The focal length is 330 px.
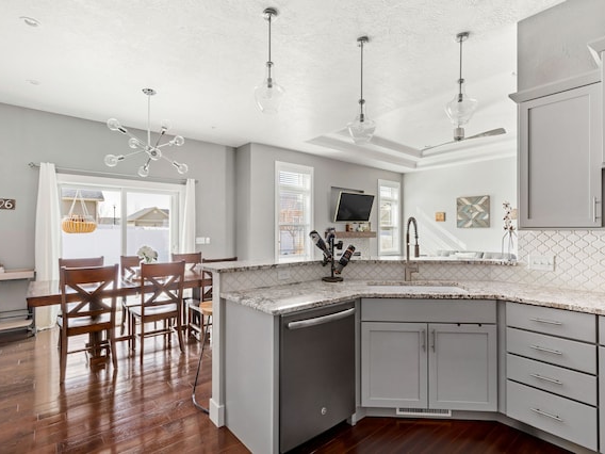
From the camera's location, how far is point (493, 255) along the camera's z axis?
6.29 meters

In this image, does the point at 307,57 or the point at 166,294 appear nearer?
the point at 307,57

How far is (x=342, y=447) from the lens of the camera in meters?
2.01

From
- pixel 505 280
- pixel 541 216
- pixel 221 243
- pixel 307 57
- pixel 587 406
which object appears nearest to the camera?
pixel 587 406

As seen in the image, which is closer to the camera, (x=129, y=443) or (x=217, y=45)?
(x=129, y=443)

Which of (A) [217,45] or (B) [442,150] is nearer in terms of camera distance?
(A) [217,45]

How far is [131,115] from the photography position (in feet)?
15.3

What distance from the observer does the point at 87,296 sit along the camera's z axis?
3.05m

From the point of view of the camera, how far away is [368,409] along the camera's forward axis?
2.34m

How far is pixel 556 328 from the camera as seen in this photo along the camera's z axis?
188cm

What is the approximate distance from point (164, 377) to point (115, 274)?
1.04 m

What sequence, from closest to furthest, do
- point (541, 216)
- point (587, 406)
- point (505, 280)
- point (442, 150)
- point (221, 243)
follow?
point (587, 406), point (541, 216), point (505, 280), point (221, 243), point (442, 150)

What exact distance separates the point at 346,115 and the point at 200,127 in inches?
89.0

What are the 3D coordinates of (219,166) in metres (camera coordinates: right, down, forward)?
(-1.51, -1.11, 6.15)

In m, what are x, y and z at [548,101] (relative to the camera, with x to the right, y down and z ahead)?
(1.62, -0.82, 2.12)

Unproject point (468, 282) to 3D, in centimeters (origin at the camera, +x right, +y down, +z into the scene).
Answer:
(134, 45, 262)

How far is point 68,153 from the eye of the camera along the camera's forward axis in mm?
4732

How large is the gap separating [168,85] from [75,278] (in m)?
2.20

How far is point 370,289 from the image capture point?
2461 mm

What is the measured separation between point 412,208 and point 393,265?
6064 mm

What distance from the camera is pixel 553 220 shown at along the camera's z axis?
2099 millimetres

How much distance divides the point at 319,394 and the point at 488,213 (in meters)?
6.42

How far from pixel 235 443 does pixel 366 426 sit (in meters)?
0.86
